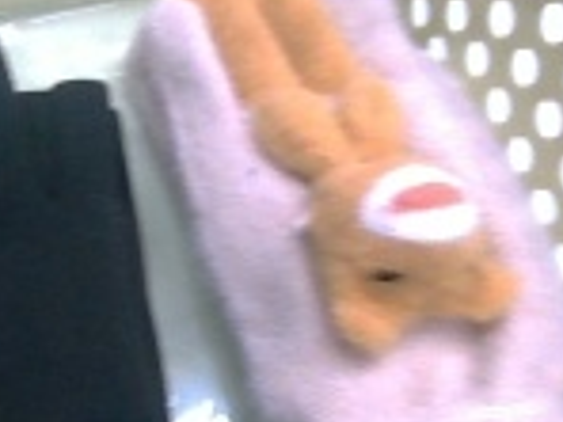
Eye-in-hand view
depth at the point at (x=24, y=176) - 0.196 metres.
depth at the point at (x=112, y=264) - 0.189 metres.
depth at the cream perforated basket located at (x=534, y=39) - 0.202 metres.
